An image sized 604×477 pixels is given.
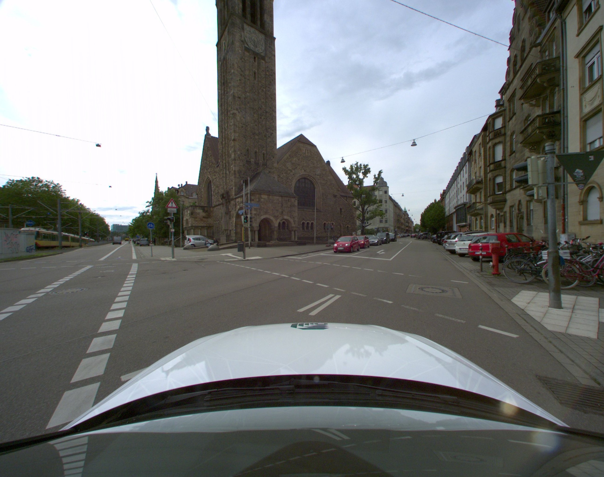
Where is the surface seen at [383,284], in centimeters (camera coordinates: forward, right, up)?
(689, 236, -142)

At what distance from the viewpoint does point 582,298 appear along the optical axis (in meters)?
4.86

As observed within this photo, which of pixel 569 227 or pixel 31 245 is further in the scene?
pixel 31 245

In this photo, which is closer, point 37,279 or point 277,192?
point 37,279

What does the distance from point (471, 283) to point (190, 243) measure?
31.3 metres

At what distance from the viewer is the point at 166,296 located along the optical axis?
5736mm

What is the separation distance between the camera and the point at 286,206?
101ft

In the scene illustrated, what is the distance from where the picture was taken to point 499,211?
26.7 metres

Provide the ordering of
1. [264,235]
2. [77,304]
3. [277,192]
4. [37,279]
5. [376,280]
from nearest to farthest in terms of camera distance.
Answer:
1. [77,304]
2. [376,280]
3. [37,279]
4. [277,192]
5. [264,235]

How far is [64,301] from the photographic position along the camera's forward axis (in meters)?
5.46

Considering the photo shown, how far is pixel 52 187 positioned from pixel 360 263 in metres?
103

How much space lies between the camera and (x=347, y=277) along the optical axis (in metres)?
8.02

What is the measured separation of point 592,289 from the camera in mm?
5516

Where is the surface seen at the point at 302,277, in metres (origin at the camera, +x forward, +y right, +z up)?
(8.28, -0.14, -1.47)

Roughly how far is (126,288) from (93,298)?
1.17 metres

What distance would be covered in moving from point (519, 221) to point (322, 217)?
28563mm

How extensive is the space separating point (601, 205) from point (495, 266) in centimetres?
766

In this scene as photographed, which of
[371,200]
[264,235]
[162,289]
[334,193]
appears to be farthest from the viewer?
[371,200]

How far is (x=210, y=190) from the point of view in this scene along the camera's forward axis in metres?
43.1

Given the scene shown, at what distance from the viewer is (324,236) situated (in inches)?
1747

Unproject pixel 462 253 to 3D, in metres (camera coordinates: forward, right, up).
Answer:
(14.57, 10.08, -1.03)

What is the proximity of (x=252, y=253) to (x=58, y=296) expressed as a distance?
47.9 feet
